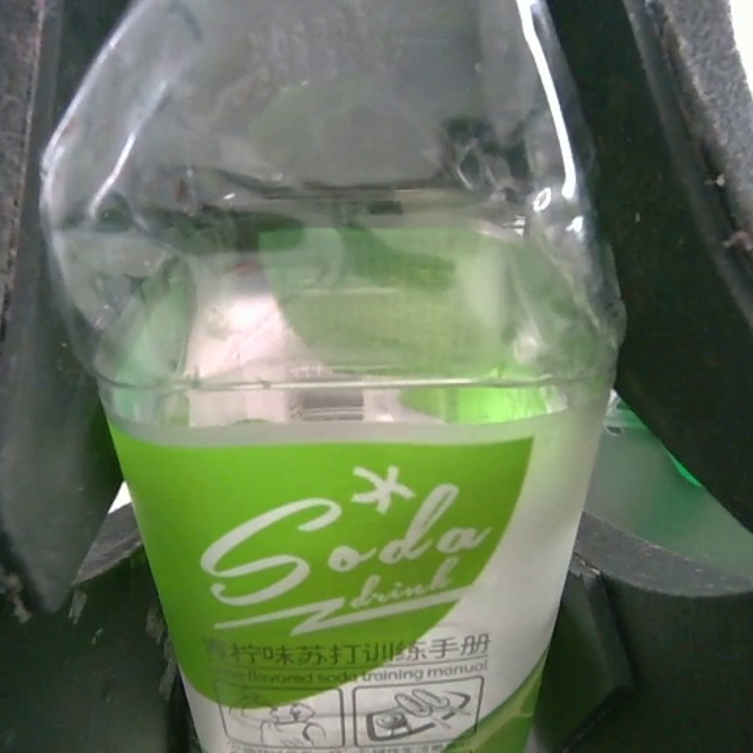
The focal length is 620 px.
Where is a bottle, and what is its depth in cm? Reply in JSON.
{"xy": [333, 270], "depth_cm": 6.0}
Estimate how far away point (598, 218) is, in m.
0.064
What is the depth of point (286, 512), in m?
0.062
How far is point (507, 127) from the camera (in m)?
0.061
